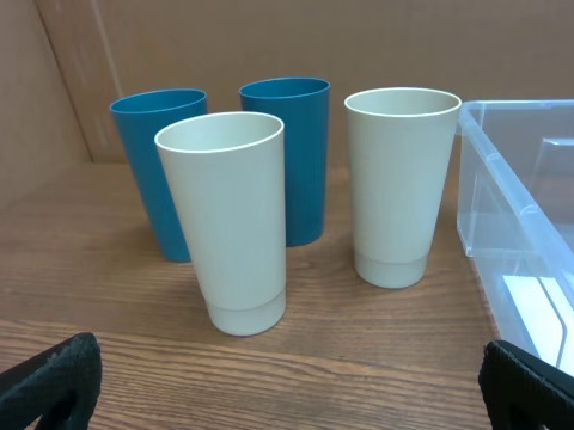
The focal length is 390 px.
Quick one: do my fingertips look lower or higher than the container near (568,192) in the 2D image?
lower
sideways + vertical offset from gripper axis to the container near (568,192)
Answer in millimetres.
right by 279 millimetres, down by 78 millimetres
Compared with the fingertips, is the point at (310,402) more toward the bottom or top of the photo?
bottom
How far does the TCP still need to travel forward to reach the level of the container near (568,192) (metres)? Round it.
0.29 metres
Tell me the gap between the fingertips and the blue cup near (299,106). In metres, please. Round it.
0.29 metres
